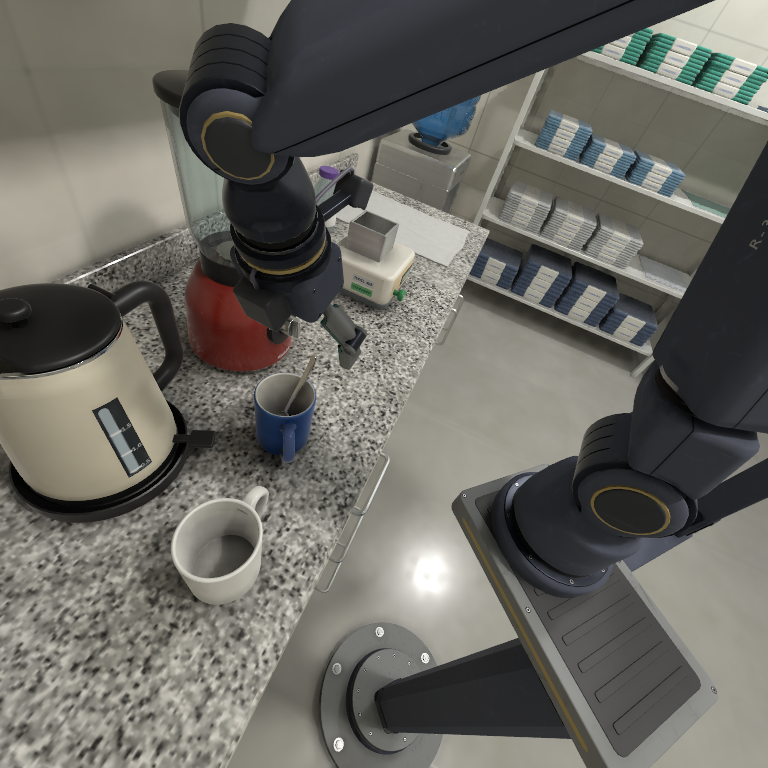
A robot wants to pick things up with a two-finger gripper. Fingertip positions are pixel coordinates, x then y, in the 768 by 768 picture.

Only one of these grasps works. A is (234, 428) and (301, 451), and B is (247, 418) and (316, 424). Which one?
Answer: B

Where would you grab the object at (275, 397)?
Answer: [[249, 418], [318, 418]]

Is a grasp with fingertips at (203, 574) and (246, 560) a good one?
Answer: No

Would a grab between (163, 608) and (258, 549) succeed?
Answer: No

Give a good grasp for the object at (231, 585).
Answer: [[181, 586], [265, 551]]

